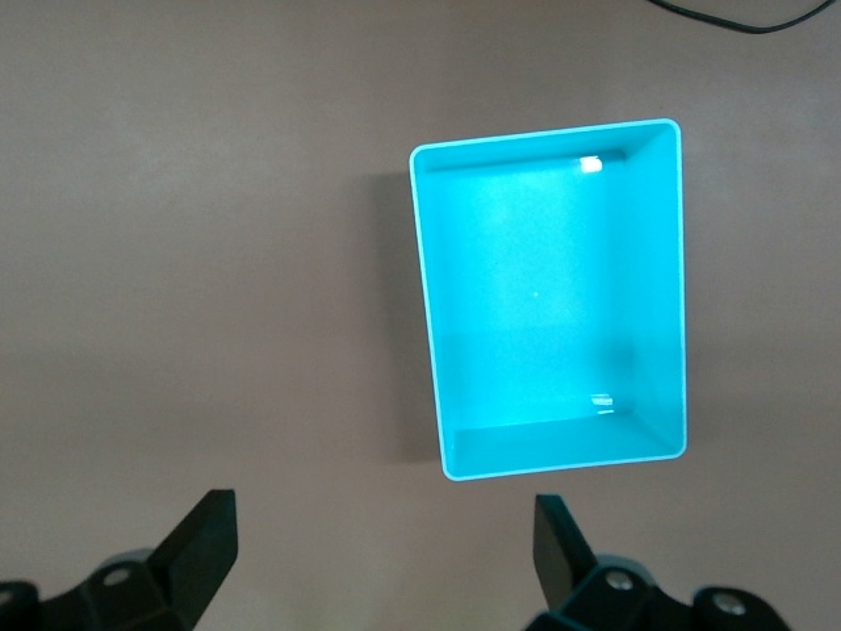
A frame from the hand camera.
For the fingertips to be even with the turquoise bin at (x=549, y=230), the arm must advance 40.7 cm.
To line the gripper up with the turquoise bin in its own frame, it must move 10.8 cm up.
Compared with the fingertips, the turquoise bin sits off to the side by 15.3 cm to the right.
